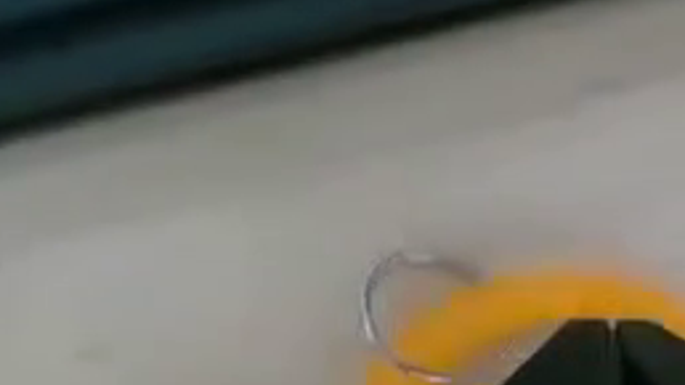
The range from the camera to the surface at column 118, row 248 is 0.127 metres.
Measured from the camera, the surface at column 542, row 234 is 0.123 metres away.
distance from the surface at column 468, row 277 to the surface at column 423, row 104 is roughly 0.026 metres
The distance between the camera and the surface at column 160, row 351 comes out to 0.124 metres.
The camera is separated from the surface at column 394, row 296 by 0.124 metres.
